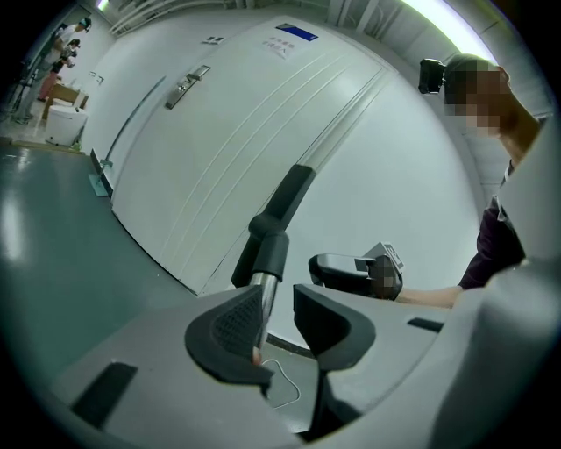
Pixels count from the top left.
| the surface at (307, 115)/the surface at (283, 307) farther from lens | surface at (283, 307) |
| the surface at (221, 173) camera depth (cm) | 55 |
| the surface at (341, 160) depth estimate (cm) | 56 |
